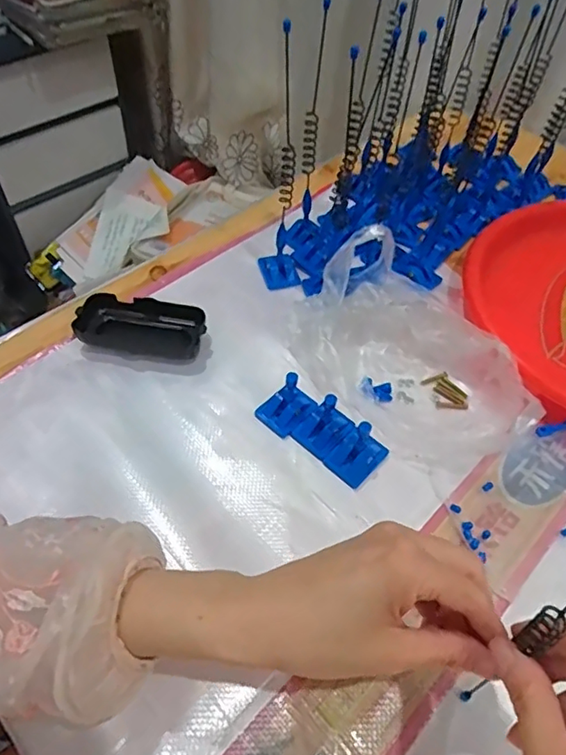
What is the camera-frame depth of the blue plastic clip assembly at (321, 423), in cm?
43.0
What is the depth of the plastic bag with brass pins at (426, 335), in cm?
44.6
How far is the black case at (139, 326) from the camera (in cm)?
49.0
